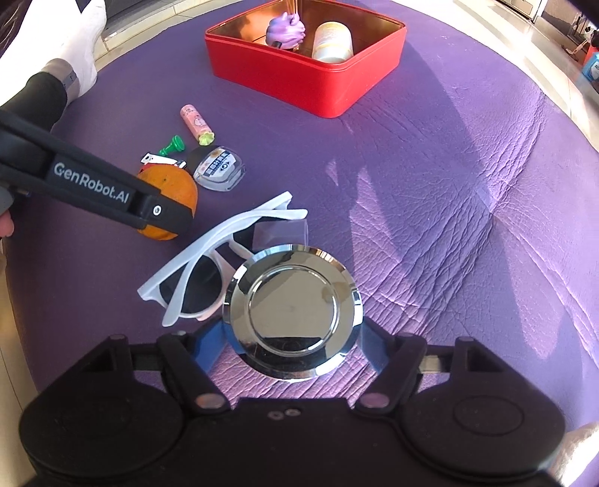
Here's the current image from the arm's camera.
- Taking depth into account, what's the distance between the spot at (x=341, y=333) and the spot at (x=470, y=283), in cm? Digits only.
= 13.8
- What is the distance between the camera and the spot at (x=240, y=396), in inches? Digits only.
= 6.6
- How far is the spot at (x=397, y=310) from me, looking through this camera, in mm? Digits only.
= 187
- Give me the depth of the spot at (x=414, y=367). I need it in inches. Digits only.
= 2.7
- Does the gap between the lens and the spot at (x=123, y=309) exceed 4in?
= Yes
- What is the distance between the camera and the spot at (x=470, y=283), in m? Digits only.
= 0.192
